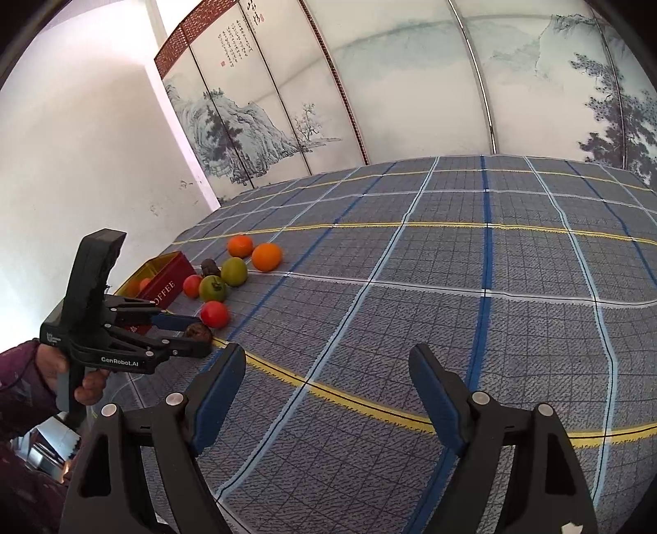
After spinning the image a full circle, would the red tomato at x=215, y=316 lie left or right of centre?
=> left
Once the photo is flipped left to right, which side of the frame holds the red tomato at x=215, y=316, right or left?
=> right
